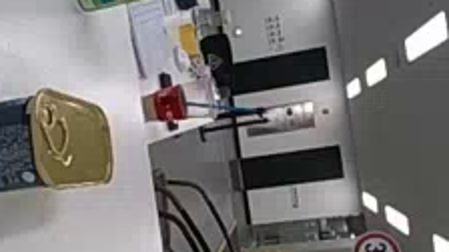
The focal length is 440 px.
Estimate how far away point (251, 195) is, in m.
9.151
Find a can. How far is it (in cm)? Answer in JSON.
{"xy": [35, 139], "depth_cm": 22.5}
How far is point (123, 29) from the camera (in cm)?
56.4
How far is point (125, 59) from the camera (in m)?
0.549
